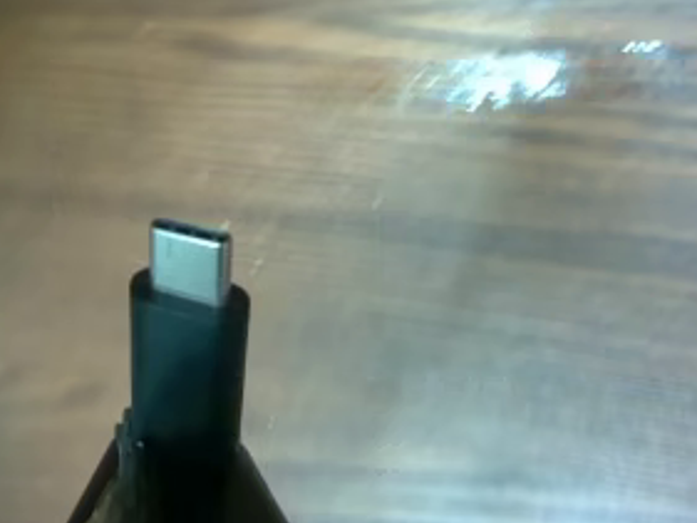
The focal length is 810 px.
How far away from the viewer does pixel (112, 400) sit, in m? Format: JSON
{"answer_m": 0.360}
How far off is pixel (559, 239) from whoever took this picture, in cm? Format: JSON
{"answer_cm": 29.4}
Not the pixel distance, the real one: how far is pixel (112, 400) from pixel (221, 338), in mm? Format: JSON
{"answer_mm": 298}
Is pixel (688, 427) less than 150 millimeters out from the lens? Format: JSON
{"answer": false}
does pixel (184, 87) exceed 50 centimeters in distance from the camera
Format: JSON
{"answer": false}
